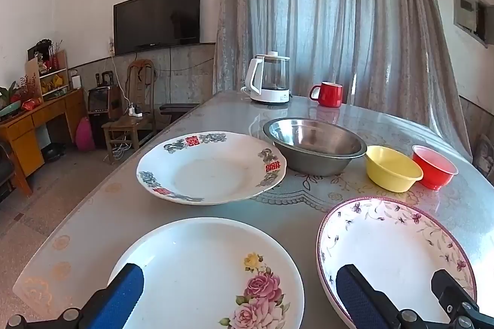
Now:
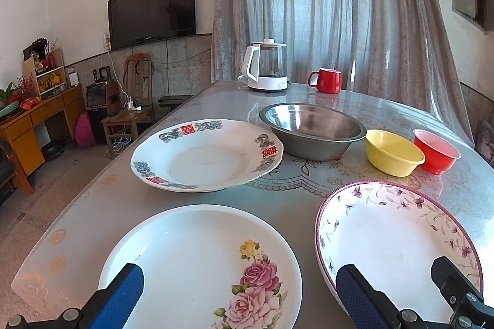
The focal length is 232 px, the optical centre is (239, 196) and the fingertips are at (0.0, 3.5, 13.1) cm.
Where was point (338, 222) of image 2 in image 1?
[338, 236]
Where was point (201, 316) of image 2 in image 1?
[206, 324]
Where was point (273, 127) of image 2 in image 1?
[275, 141]
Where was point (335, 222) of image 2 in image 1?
[335, 236]
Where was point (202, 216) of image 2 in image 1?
[207, 229]
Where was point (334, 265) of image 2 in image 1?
[334, 277]
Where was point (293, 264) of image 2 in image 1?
[295, 276]
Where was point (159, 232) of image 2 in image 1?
[165, 243]
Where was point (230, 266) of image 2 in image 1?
[234, 278]
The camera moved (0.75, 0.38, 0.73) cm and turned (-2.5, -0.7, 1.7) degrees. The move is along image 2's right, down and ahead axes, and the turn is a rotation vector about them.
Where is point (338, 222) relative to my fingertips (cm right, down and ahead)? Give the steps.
Same point in image 1: (338, 236)
Lens distortion: small
With the camera's turn undone = (338, 236) rotated by (2.5, 0.7, -1.7) degrees = (342, 223)
Disparity in x = 342 − 338 = 4 px, too small to triangulate
Depth by eye ≈ 22.1 cm
Right of the camera ≈ 10.2 cm
Down from the camera ≈ 2.6 cm
From the fingertips = (right, down, depth) − fingertips = (10.2, 2.6, 22.1) − (0.0, 3.5, 13.1) = (10.2, -0.9, 9.0) cm
Between the fingers? no
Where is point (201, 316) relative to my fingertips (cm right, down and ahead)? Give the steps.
Same point in image 1: (206, 324)
Lens distortion: large, but it has little effect on this depth
With the camera's turn undone = (206, 324) rotated by (2.5, 0.7, -1.7) degrees = (213, 312)
Disparity in x = 213 − 201 = 12 px
Pixels from centre = 213 − 239 = -26 px
Depth = (focal length × move right − pixels from centre × move ahead) ÷ disparity = (232 × 0.75 − (-26) × 0.73) ÷ 12 = (174 − (-18.98)) ÷ 12 = 192.98 ÷ 12 = 16.1 cm
Right of the camera ≈ -2.9 cm
Down from the camera ≈ 9.2 cm
From the fingertips = (right, down, depth) − fingertips = (-2.9, 9.2, 16.1) − (0.0, 3.5, 13.1) = (-2.9, 5.7, 3.0) cm
Between the fingers? no
